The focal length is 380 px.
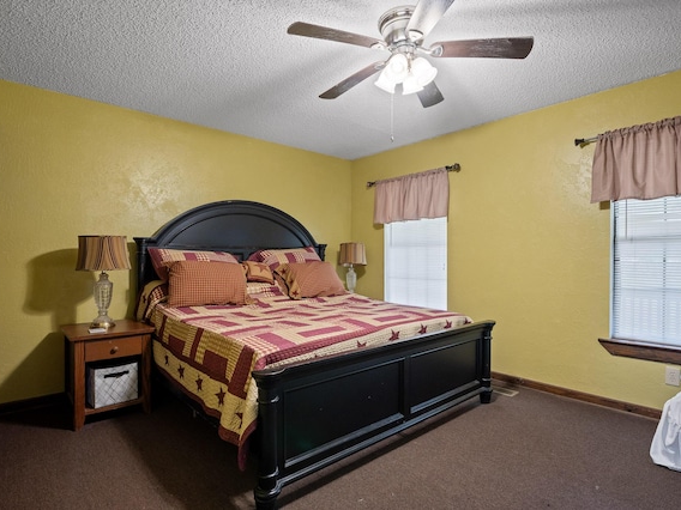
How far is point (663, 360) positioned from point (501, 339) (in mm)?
1167

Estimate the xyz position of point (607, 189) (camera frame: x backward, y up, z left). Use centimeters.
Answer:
(-279, 48, -198)

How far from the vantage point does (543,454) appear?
2.16 metres

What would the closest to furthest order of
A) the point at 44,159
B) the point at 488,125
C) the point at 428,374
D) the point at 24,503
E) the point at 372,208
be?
1. the point at 24,503
2. the point at 428,374
3. the point at 44,159
4. the point at 488,125
5. the point at 372,208

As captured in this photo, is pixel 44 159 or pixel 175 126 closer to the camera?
pixel 44 159

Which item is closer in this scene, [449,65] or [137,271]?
[449,65]

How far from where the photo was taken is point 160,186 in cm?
349

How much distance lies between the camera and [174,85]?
288 centimetres

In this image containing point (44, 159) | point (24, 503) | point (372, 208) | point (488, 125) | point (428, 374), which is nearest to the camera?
point (24, 503)

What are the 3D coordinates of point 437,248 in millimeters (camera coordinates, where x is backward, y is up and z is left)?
(-4100, 70, -1042)

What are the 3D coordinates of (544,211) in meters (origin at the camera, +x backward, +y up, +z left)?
(-3.20, 0.37, -1.73)

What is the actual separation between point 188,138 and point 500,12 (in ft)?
9.29

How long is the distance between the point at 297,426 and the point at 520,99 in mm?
2930

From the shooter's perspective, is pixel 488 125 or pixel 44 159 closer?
pixel 44 159

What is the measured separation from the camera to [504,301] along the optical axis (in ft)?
11.4

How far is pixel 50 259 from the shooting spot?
2955 mm

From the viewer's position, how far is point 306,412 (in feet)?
6.04

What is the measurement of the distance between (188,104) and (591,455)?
377 cm

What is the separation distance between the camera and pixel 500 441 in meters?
2.31

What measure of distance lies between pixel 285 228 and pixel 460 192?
1886 mm

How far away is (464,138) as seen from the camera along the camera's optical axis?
12.4 ft

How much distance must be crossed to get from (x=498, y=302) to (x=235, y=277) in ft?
7.74

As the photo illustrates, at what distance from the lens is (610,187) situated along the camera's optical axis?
2.77m
